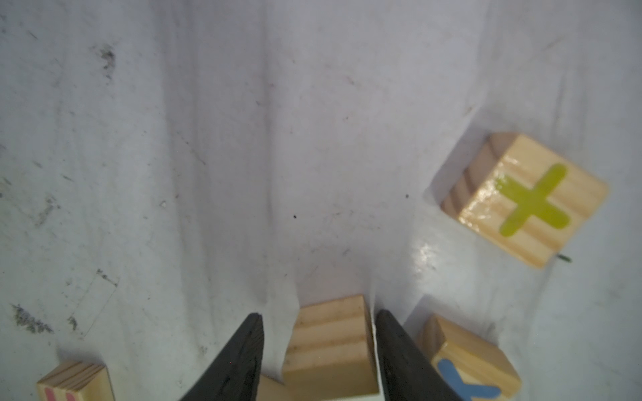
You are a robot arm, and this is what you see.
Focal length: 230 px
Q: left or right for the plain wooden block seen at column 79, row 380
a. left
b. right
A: a.
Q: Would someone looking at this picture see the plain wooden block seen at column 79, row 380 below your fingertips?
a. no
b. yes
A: b.
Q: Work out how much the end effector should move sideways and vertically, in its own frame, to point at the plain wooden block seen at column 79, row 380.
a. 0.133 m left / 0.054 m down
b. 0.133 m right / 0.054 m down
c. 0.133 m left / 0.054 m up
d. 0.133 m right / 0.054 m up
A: a.
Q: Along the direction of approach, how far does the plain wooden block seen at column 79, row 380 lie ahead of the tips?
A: 0.006 m
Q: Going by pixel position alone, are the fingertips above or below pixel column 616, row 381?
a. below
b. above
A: b.
